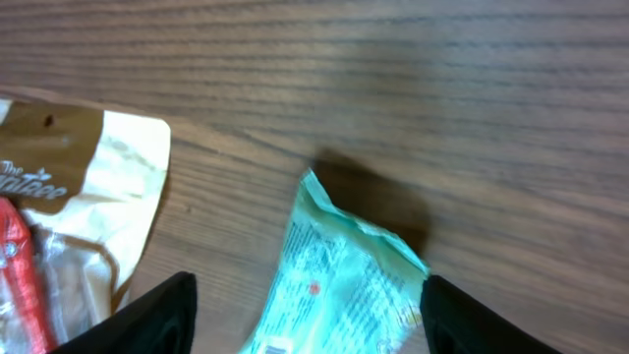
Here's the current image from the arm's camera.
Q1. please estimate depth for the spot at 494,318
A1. Depth: 0.067 m.

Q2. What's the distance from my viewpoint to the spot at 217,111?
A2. Close to 0.168 m.

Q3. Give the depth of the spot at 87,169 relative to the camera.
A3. Maybe 0.180 m.

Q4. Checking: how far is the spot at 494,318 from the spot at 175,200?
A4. Roughly 0.171 m.

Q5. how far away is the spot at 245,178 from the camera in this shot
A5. Depth: 0.174 m.

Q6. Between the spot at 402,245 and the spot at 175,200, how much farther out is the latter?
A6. Just about 0.052 m.

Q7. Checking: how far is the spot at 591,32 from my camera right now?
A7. Looks like 0.122 m.

